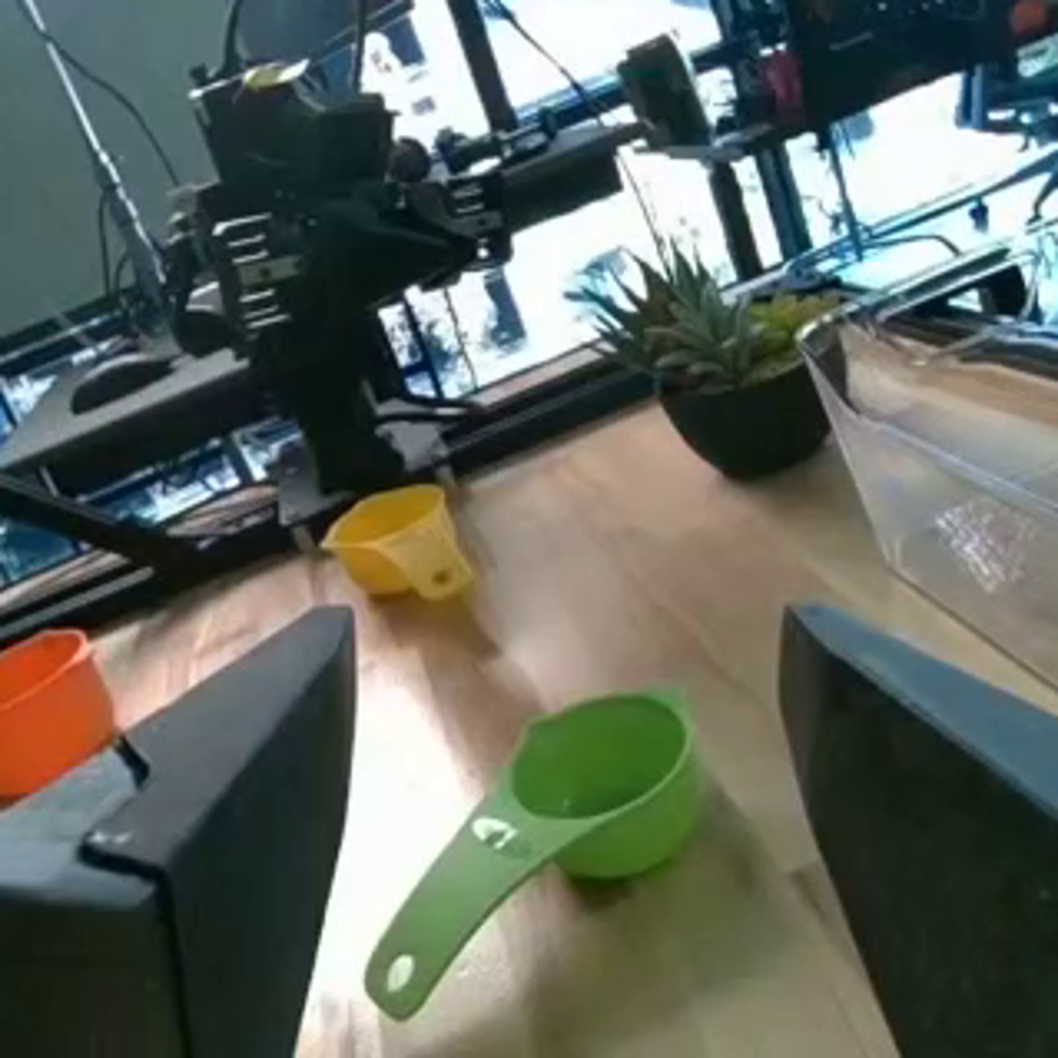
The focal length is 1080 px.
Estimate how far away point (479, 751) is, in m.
0.449
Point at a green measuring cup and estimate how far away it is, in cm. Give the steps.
Position in the image: (638, 810)
Edge pixels: (392, 918), (692, 735)
Span in pixels = sqrt((692 - 392)^2 + (918 - 735)^2) = 351 px
Actual span ≈ 11.5 cm
Depth = focal length * actual span / span in pixels = 1080 * 11.5 / 351 = 35.4 cm
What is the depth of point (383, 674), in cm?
54.0
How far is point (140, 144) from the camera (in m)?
2.967
